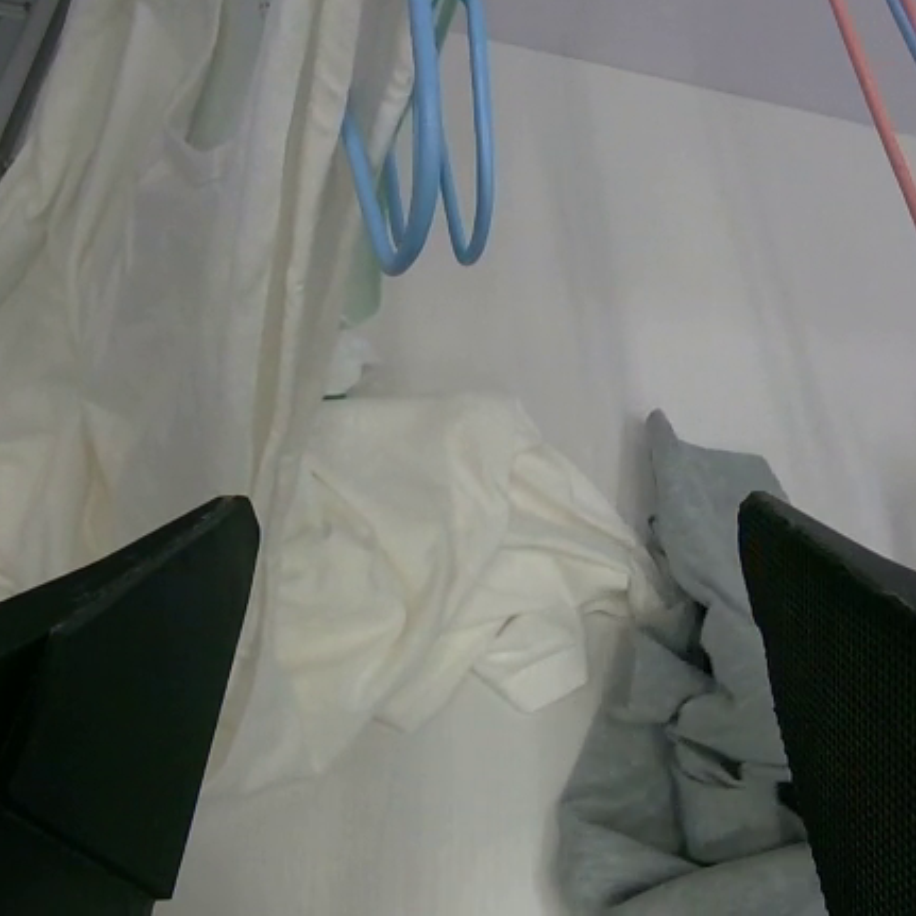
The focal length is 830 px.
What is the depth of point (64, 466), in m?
0.36
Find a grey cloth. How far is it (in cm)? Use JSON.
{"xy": [674, 821], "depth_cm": 39.1}
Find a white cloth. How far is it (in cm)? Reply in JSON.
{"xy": [453, 549], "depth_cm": 41.5}
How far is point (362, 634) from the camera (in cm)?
38.1
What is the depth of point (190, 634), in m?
0.12
